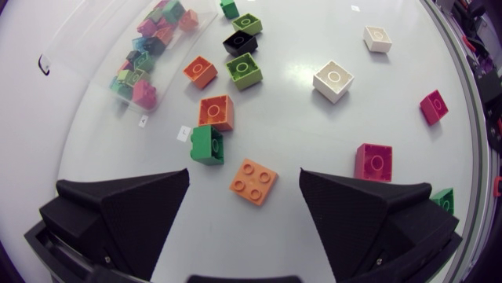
Question: Give me the depth of the orange single-stud brick at <217, 112>.
Options: 31.1 centimetres | 18.7 centimetres
Answer: 18.7 centimetres

Question: Give me the depth of the orange four-stud brick at <252, 182>.
Options: 9.2 centimetres | 14.5 centimetres
Answer: 14.5 centimetres

Question: Is the orange four-stud brick at <252, 182> more than 5.3 centimetres in width?
Options: No | Yes
Answer: No

